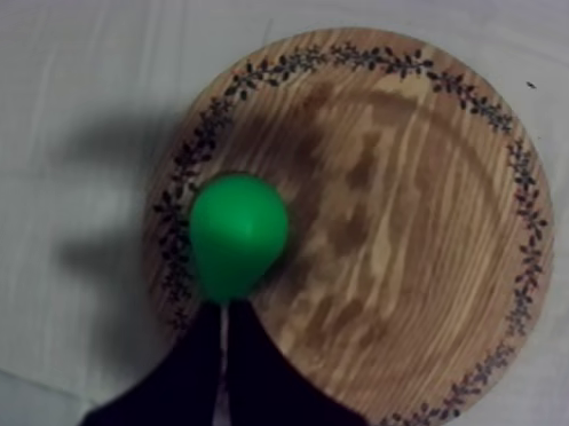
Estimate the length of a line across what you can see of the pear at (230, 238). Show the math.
Physical size ≈ 5.8 cm
Endpoints: (189, 238), (286, 238)
Size in pixels = 286 - 189 = 97 px
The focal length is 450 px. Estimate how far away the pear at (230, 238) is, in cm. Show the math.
Distance from the camera = focal length * physical size / size in pixels = 450 * 5.8 / 97 = 26.9 cm
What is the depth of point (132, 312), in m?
0.314
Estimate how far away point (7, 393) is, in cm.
32.1
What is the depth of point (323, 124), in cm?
30.5
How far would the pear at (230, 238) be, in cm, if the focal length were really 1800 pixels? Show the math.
Distance from the camera = focal length * physical size / size in pixels = 1800 * 5.8 / 97 = 107.6 cm
